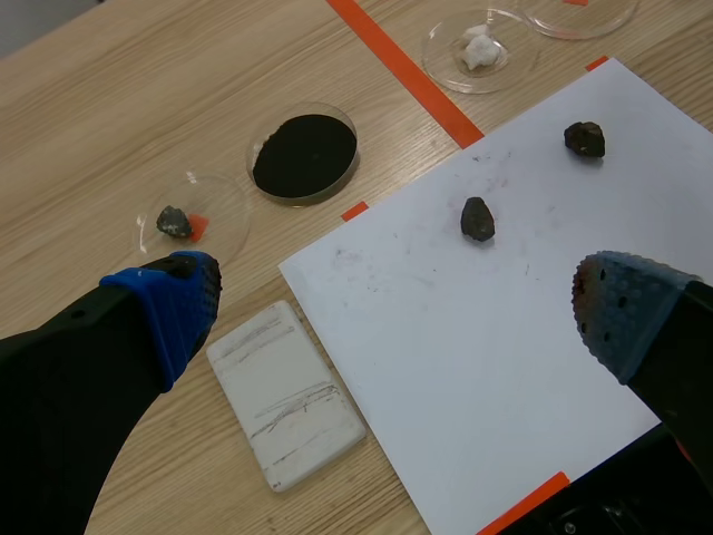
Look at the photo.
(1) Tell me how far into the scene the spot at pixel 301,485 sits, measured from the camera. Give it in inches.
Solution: 10.0 inches
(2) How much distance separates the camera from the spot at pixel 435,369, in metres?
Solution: 0.266 metres
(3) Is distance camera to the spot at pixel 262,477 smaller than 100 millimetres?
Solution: no
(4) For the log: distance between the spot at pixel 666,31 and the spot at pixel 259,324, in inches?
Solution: 14.7 inches
